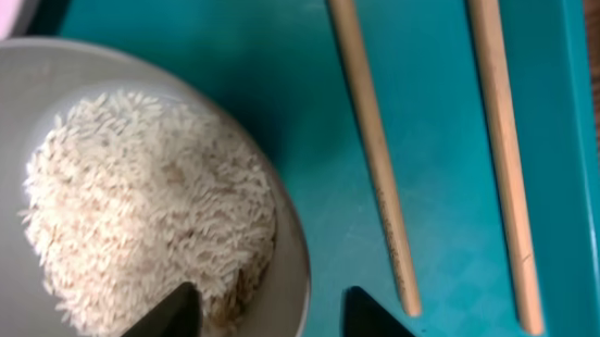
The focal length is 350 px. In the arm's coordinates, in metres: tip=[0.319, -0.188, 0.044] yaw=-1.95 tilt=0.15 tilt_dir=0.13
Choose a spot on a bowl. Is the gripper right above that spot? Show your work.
Bowl: pixel (0, 86)
Where the gripper would land: (276, 259)
Offset right in the image ≈ -0.068 m
Offset up in the image ≈ 0.056 m
Image right, in the arm's axes = (cos(yaw), sin(yaw)) = (cos(-1.95), sin(-1.95)) = (-0.370, -0.929)
Image up, in the arm's axes = (-sin(yaw), cos(yaw)) = (0.929, -0.370)
Move = offset right · image right + offset up · image up = -0.068 · (-0.370, -0.929) + 0.056 · (0.929, -0.370) = (0.077, 0.042) m
New position = tip + move = (0.319, -0.188) + (0.077, 0.042) = (0.396, -0.146) m
Distance to move = √(0.077² + 0.042²) = 0.088 m
Lined up (within 0.02 m)? 0.088 ≥ 0.02, so no
